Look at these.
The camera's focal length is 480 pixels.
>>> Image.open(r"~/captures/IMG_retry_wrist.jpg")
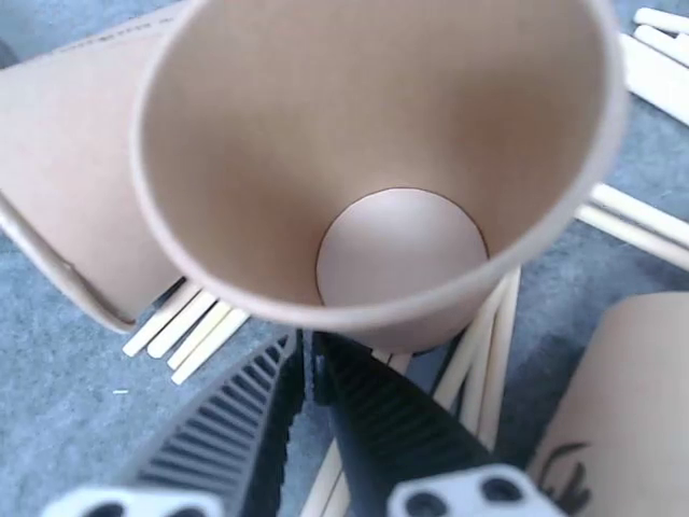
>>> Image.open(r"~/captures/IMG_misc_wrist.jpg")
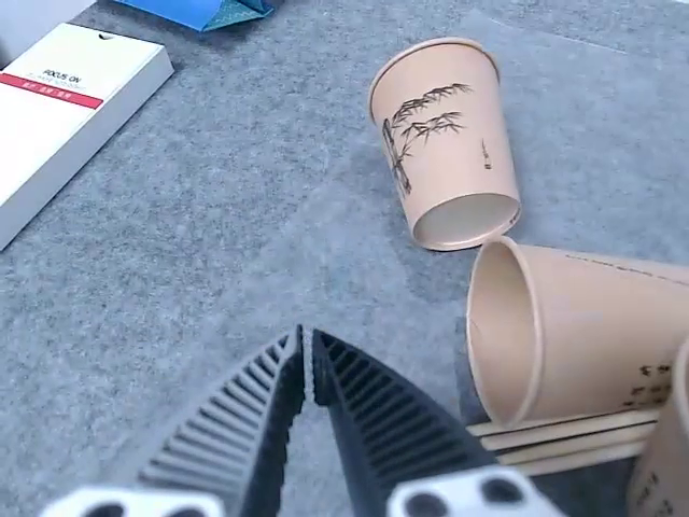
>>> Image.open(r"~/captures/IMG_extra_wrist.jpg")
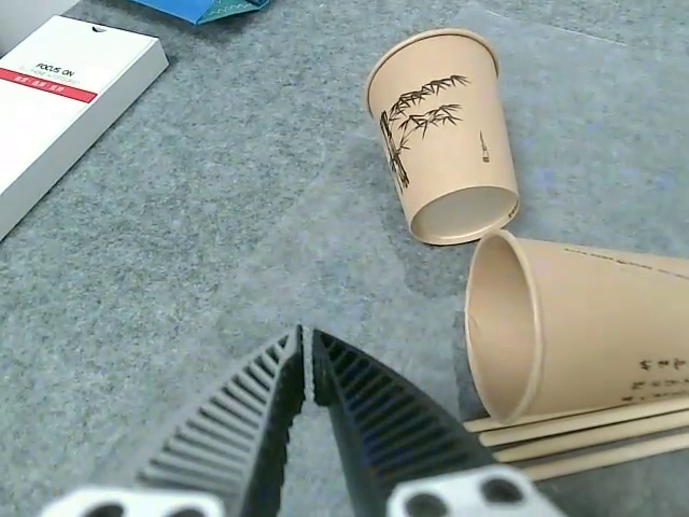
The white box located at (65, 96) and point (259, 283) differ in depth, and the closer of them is point (259, 283).
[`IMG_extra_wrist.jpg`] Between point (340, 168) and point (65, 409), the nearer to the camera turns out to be point (65, 409).
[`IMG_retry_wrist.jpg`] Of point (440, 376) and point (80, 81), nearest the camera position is point (80, 81).
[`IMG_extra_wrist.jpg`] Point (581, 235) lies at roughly 256mm from the camera.
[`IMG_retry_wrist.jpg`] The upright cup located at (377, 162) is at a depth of 129mm.
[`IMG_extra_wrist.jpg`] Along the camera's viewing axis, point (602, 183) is 273mm out.
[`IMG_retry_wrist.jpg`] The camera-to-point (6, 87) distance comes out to 103mm.
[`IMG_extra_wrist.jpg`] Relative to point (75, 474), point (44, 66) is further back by 126mm.
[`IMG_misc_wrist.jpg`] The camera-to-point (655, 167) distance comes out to 282mm.
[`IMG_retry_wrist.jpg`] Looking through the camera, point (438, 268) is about 134mm away.
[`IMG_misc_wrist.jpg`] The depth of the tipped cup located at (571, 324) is 162mm.
